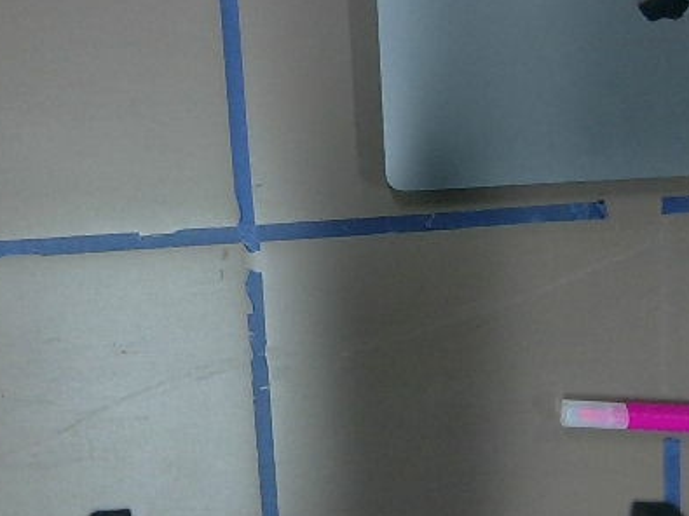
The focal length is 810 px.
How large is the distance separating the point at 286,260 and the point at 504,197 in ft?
0.427

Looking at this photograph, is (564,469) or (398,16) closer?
(398,16)

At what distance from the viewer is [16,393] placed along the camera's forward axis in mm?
471

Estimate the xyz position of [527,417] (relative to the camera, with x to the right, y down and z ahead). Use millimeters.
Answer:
(108, 94, 484)

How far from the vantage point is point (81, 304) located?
1.524 ft

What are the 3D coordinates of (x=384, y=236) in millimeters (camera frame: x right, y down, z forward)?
(23, -13, 465)

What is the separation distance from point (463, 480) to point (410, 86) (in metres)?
0.234

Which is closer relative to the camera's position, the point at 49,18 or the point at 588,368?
the point at 49,18

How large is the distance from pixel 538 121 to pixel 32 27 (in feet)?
0.940

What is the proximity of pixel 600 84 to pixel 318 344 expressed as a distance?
8.51 inches

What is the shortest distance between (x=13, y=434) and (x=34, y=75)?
21.0 cm

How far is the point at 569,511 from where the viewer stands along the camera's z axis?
494mm

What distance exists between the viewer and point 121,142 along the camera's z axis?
452 mm

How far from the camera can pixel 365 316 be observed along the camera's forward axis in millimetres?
472

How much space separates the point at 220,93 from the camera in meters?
0.449

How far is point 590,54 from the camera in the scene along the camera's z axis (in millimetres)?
445

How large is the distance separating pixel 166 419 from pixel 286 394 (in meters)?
0.073

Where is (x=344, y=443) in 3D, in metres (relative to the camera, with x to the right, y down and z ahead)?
(0.000, 0.110, 0.482)

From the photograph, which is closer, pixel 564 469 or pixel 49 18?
pixel 49 18

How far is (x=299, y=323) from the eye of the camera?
471mm

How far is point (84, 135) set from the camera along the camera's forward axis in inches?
17.72
